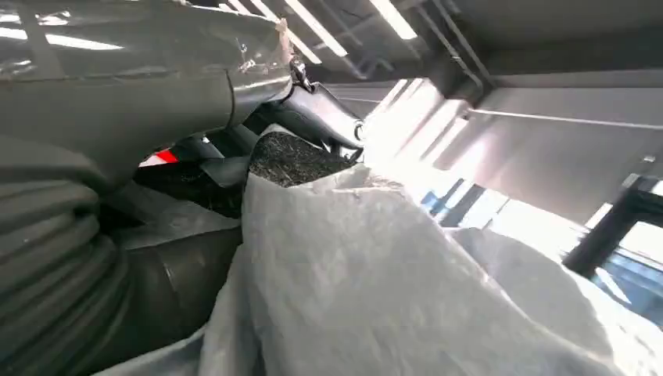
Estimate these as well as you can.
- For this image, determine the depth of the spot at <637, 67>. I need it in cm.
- around 206.4 cm
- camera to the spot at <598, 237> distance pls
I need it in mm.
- around 2019 mm
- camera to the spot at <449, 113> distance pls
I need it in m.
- around 3.326 m
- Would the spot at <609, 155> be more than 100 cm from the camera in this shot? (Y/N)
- Y
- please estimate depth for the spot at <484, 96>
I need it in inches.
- around 127.4 in
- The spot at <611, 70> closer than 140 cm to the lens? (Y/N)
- N
